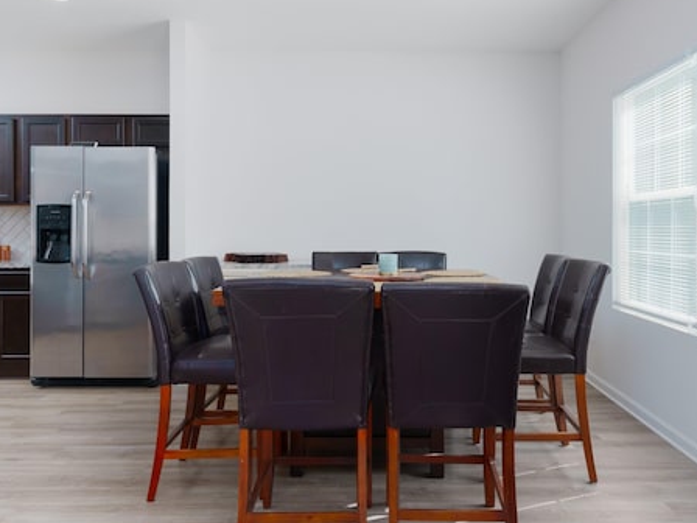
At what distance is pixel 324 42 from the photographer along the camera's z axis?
177 inches

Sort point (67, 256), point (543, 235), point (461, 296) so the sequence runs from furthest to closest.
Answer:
point (543, 235) > point (67, 256) > point (461, 296)

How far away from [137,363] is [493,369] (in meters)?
3.11

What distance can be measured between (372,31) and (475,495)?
3383 millimetres

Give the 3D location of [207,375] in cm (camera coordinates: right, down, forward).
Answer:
(-58, 47, 223)

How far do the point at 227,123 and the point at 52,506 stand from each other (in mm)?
3278

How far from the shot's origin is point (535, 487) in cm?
246

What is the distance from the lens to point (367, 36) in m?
4.34

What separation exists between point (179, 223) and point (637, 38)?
334cm

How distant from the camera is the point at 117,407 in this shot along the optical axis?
3.62 meters

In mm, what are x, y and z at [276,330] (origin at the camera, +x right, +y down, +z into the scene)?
(-225, 214, 1688)

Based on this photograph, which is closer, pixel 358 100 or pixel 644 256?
pixel 644 256

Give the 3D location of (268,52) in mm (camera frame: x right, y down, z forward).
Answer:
(-689, -1791, 4650)

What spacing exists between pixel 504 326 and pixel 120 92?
13.7 feet

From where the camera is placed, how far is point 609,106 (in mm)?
3817

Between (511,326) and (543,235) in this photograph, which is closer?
(511,326)

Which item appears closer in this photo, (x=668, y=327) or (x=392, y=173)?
(x=668, y=327)

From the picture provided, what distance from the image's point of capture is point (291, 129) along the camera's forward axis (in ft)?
15.4

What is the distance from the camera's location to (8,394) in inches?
153

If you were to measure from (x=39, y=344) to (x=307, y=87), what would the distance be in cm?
296

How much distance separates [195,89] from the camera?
14.8 feet

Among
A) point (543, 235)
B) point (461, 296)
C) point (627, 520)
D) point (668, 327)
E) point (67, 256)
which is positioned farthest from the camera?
point (543, 235)

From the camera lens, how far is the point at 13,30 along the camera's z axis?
419 centimetres
